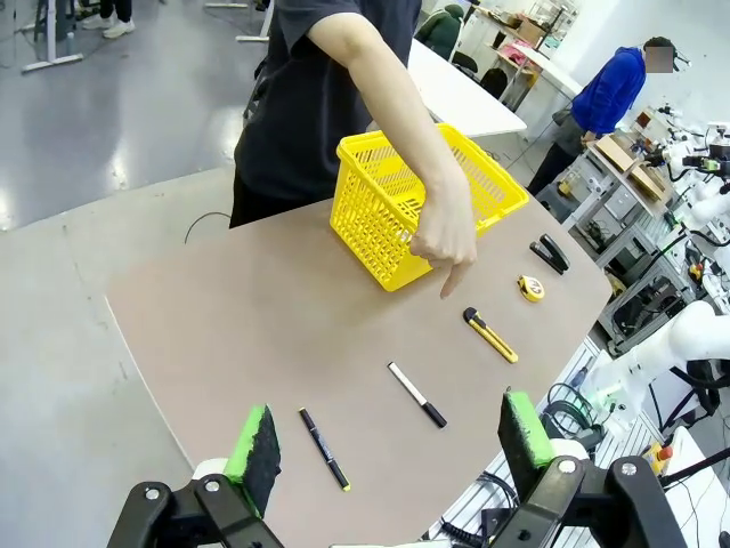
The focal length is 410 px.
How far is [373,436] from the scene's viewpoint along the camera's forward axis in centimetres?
58.7

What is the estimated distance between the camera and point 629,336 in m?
2.301

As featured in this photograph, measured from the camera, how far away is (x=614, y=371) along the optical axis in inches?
38.44

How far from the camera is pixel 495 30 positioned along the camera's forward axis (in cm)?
391.5

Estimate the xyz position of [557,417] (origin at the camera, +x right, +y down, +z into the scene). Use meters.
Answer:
(0.493, 0.358, 0.927)

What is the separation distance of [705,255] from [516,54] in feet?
9.230

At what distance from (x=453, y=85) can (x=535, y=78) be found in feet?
9.214

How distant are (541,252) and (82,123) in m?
2.448

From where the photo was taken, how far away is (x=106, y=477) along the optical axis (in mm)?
1054

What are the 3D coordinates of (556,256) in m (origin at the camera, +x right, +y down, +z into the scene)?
(0.514, -0.053, 1.017)

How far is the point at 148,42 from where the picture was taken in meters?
2.682

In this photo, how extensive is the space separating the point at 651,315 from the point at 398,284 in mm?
2473

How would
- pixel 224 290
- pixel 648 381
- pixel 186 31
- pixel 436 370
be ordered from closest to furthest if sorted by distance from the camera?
pixel 224 290 < pixel 436 370 < pixel 648 381 < pixel 186 31

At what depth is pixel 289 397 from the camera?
1.894 ft

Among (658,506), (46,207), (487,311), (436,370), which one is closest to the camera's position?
(658,506)

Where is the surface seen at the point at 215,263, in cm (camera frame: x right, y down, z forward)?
(-24.9, -2.2, 66.4)

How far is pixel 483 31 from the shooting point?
4026 millimetres

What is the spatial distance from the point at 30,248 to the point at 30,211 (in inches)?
9.61

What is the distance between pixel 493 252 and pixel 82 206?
1.776 m

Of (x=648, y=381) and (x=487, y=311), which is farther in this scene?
(x=648, y=381)

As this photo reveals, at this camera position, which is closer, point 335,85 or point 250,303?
point 250,303

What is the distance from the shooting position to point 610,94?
194.0 centimetres
